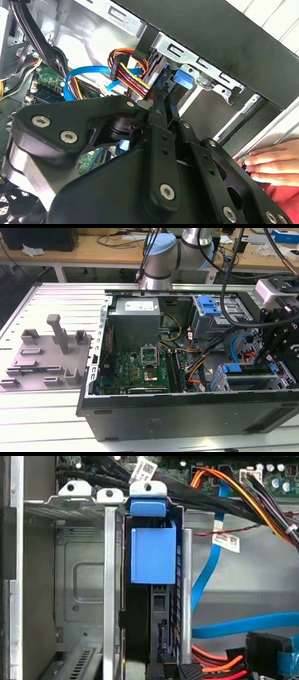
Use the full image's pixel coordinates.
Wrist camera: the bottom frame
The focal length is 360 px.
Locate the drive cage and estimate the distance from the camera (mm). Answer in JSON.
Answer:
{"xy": [110, 593], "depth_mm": 173}

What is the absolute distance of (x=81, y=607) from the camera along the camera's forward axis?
0.325 m

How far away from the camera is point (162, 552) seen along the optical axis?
0.556 feet

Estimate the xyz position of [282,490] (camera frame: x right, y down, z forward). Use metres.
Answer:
(0.115, -0.067, 0.305)

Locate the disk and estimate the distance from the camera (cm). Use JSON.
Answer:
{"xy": [153, 552], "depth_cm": 16.9}

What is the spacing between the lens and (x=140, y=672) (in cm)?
17.8

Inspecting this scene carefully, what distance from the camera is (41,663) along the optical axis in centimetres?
27.1

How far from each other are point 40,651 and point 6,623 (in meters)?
0.115

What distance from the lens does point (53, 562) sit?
31.5 centimetres

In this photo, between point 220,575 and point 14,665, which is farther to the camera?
point 220,575

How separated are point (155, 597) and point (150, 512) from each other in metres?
0.041

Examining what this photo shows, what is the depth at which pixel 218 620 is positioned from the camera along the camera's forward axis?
334 millimetres

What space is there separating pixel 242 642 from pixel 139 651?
184 millimetres

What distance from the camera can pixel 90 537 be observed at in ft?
1.052

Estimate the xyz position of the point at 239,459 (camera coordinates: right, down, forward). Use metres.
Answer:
(0.076, -0.092, 0.297)

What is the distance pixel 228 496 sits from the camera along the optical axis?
0.271 metres

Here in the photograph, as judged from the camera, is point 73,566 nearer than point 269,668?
No

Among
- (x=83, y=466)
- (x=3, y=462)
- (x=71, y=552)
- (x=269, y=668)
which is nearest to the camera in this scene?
(x=3, y=462)

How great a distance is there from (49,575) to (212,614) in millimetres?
150
